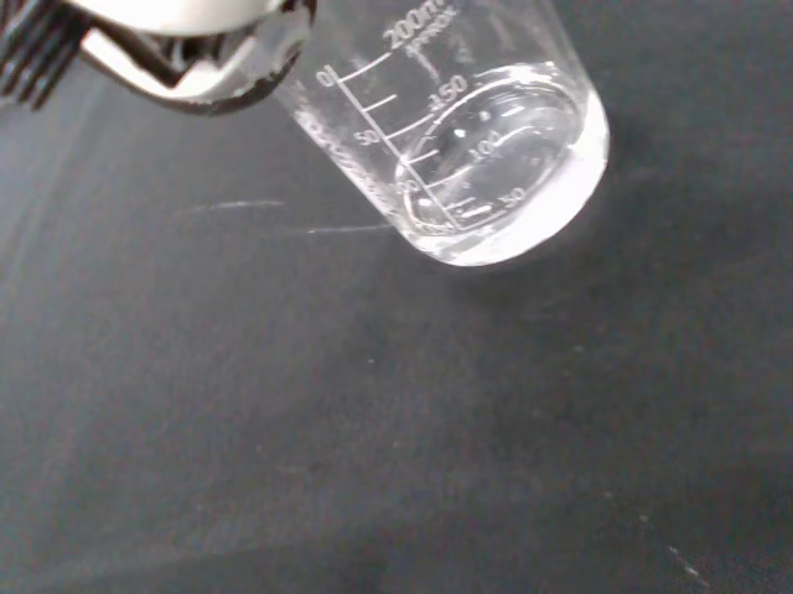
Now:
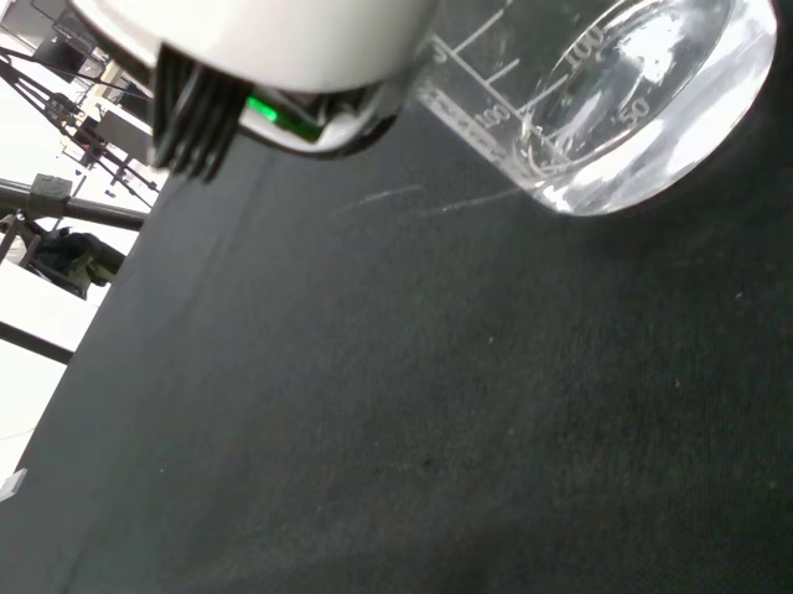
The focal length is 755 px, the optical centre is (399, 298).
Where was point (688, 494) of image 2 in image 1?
[547, 499]
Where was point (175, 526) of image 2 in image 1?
[14, 523]
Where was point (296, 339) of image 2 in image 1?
[148, 339]
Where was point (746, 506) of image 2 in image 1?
[590, 509]
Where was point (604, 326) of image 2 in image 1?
[473, 361]
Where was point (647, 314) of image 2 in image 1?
[509, 356]
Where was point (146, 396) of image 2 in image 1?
out of view
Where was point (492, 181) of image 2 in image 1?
[361, 212]
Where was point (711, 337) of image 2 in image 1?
[561, 379]
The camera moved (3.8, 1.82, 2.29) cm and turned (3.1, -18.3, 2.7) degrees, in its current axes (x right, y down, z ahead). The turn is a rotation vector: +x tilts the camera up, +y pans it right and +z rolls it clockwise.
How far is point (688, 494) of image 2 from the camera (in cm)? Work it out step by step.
In image 1: (547, 499)
Lens distortion: small
Without the rotation = (547, 499) rotated by (-3.1, 18.3, -2.7) degrees = (842, 559)
Disparity in x = 842 − 688 = 154 px
Pixels from centre = 842 − 399 = 443 px
Depth = (focal length × move right − pixels from centre × move ahead) / disparity = (755 × 3.8 − 443 × 2.29) / 154 = (2869 − 1014.47) / 154 = 1854.53 / 154 = 12.0 cm
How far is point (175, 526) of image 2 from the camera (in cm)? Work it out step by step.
In image 1: (14, 523)
Lens distortion: small
Without the rotation = (14, 523) rotated by (-3.1, 18.3, -2.7) degrees = (290, 555)
Disparity in x = 290 − 175 = 115 px
Pixels from centre = 290 − 399 = -109 px
Depth = (focal length × move right − pixels from centre × move ahead) / disparity = (755 × 3.8 − (-109) × 2.29) / 115 = (2869 − (-249.61)) / 115 = 3118.61 / 115 = 27.1 cm
